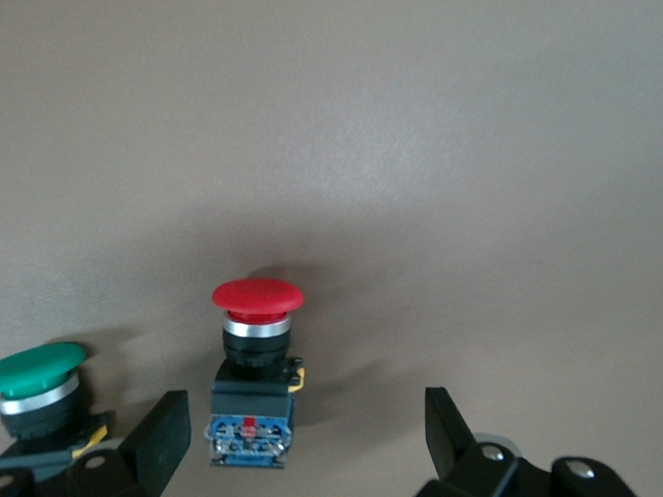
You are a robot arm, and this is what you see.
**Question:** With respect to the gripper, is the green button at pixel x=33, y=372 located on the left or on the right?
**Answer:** left

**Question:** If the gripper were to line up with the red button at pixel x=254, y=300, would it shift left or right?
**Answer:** left

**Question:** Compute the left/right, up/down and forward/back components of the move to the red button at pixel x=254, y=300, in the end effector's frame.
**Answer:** left: 0.024 m / up: 0.035 m / forward: 0.019 m

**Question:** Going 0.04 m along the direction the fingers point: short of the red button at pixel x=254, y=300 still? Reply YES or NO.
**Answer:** NO

